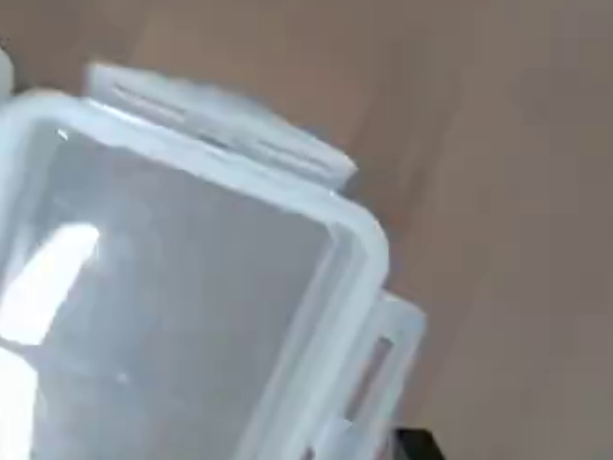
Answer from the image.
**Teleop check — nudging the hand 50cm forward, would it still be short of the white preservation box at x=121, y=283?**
no

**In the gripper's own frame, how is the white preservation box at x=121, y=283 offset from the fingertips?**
left by 53mm; down by 26mm; forward by 234mm

